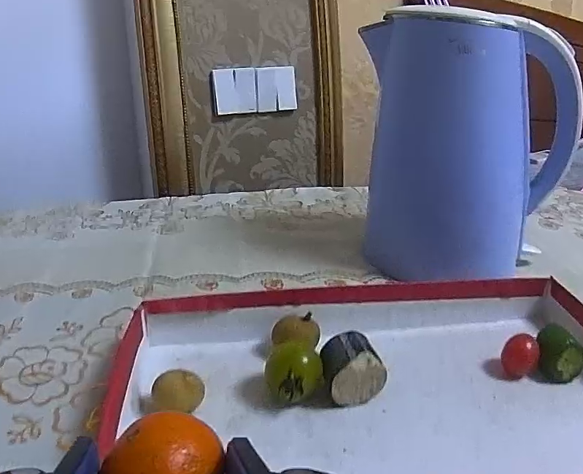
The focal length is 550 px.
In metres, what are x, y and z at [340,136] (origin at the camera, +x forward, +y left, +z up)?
(1.173, -0.111, 0.219)

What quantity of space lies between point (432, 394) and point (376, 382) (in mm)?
42

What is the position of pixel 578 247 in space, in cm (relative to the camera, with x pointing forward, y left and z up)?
(55.5, -32.7, 0.0)

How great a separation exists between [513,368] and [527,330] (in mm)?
72

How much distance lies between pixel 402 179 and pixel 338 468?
264 mm

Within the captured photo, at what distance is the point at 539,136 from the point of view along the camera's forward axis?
1.354 metres

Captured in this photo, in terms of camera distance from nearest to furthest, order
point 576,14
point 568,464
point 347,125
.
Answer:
point 568,464 < point 347,125 < point 576,14

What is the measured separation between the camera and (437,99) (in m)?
0.417

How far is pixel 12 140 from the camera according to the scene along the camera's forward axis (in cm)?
94.4

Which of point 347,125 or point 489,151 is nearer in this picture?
point 489,151

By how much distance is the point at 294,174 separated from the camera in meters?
1.144

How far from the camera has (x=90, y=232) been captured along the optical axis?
22.11 inches

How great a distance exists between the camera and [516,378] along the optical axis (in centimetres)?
32.6

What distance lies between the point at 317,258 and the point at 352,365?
215mm

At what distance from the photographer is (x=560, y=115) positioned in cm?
45.7

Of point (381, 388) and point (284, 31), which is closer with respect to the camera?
point (381, 388)

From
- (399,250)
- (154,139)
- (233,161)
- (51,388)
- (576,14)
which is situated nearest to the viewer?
(51,388)

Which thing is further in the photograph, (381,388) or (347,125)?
(347,125)

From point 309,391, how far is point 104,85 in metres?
0.883

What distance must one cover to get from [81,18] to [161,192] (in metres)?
0.380

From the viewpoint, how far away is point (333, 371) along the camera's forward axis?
291 millimetres

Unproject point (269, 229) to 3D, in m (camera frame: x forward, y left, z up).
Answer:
(0.562, 0.022, 0.008)

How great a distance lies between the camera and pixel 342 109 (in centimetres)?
116.6
